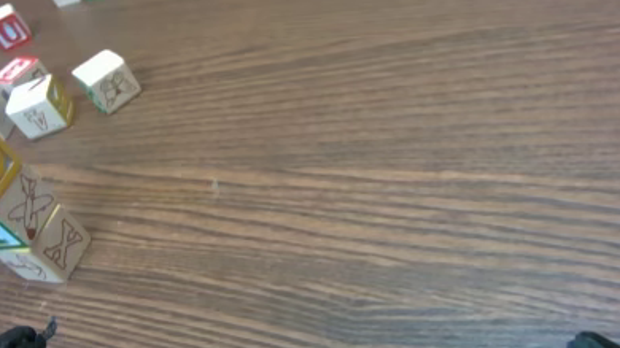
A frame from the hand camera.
Tell me how wide the plain wooden cube located at (104,75) is. In cm, please. Roughly is fine. -> 3 cm.
